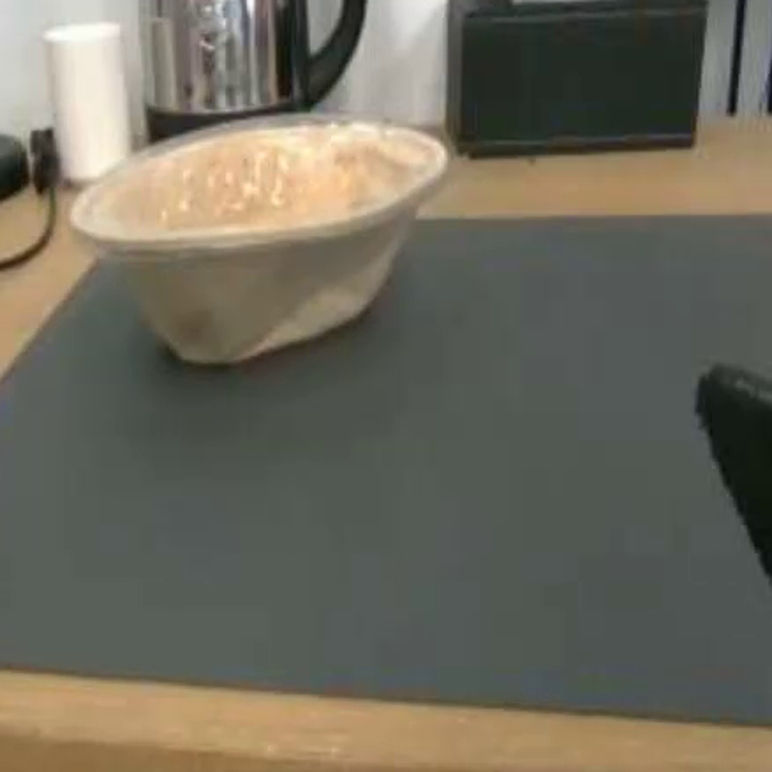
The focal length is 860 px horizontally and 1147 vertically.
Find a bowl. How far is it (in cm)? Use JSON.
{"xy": [259, 233], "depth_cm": 37.0}
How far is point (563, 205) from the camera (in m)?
0.613
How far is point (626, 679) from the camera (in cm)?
24.0
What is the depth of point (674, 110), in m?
0.711
